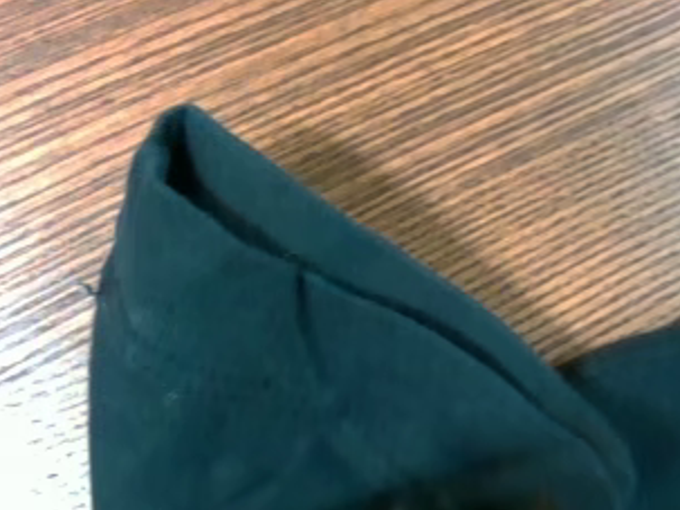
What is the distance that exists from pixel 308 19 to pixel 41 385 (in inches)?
3.18

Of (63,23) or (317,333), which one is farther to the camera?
(63,23)

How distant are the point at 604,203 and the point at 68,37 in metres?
0.10

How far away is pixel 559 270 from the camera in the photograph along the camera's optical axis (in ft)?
0.43

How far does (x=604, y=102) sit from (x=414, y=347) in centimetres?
6.2

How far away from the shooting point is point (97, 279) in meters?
0.14

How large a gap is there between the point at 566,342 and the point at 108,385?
0.08m

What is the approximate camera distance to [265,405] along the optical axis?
120mm

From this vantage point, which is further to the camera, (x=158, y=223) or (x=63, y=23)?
(x=63, y=23)

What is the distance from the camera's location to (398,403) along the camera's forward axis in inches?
4.75

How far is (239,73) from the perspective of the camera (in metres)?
0.14

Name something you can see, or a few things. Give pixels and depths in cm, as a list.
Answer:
- cloth (263,380): 12.1 cm

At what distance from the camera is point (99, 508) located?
0.12m

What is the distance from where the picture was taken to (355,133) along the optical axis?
13.8 cm

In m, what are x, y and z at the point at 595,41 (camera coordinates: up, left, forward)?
(0.042, -0.050, 0.138)

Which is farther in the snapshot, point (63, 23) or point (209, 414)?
point (63, 23)

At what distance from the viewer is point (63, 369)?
13.4 cm

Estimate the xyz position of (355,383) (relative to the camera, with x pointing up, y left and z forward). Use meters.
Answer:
(-0.021, -0.003, 0.121)
